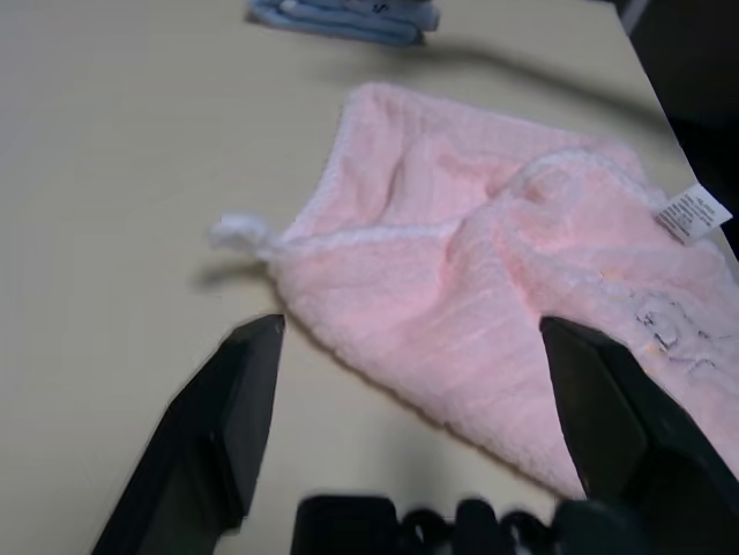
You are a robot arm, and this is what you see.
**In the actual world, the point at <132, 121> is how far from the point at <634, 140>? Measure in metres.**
0.372 metres

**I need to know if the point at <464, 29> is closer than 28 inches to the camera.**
Yes

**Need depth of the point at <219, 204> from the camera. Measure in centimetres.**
25.0 centimetres

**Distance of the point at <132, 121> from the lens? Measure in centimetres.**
29.4 centimetres

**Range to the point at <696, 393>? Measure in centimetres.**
20.9 centimetres

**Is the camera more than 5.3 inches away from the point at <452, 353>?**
Yes

